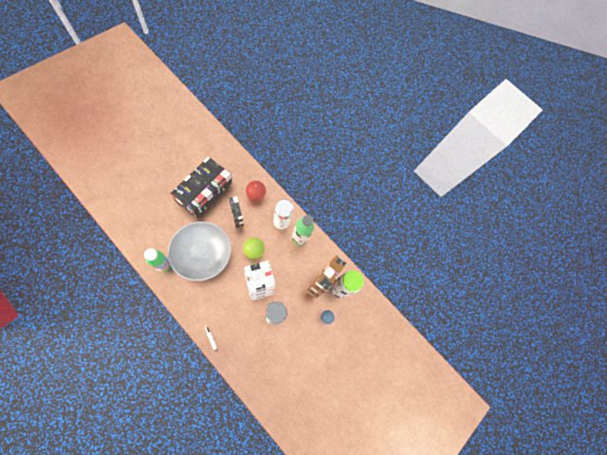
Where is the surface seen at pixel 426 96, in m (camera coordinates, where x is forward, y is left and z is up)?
(2.161, -0.813, 0.870)

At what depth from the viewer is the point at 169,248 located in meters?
0.967

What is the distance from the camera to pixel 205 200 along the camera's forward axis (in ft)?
3.328

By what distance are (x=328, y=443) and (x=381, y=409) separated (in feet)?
0.583

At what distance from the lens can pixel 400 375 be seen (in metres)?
0.983

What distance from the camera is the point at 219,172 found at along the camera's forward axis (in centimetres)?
104.3

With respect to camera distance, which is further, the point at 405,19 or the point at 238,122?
the point at 405,19

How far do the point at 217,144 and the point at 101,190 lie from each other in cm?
39.7

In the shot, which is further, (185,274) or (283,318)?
(185,274)

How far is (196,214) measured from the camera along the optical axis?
1.029 metres

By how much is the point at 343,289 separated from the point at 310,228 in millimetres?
196

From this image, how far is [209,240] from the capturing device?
3.386ft

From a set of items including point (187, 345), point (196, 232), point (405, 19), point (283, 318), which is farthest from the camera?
point (405, 19)

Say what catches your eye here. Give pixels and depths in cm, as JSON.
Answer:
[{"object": "bottle", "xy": [156, 260], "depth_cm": 89.6}, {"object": "box", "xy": [326, 277], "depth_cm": 87.0}, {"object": "bowl", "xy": [199, 251], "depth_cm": 101.8}]

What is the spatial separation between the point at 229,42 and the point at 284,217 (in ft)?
5.451

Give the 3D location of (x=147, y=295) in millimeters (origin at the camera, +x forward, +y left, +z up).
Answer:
(1542, 737, -320)

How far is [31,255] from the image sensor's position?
5.023ft

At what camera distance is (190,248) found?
1.017 m
